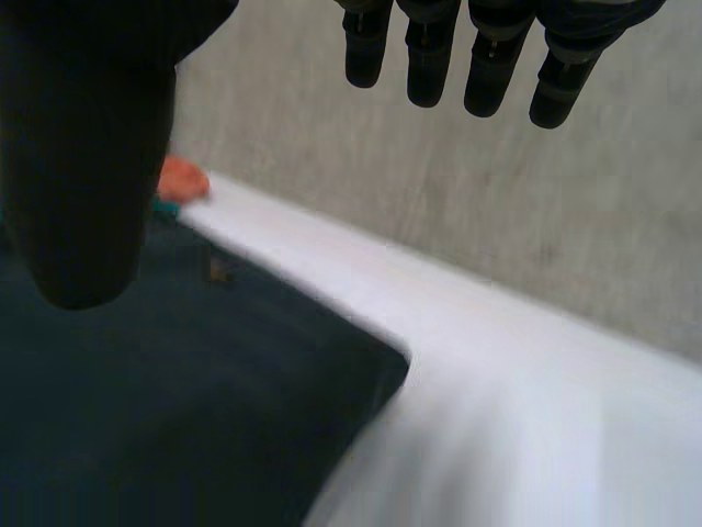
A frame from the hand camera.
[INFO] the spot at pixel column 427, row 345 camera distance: 15.8 inches.
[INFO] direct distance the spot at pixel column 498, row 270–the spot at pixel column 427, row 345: 10.8 inches.
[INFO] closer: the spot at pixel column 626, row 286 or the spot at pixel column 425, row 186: The spot at pixel column 626, row 286.
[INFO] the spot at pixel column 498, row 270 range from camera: 24.7 inches.
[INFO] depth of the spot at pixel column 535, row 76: 21.9 inches.
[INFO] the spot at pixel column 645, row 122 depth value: 20.0 inches.
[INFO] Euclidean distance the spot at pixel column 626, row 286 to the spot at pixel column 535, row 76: 11.6 inches.
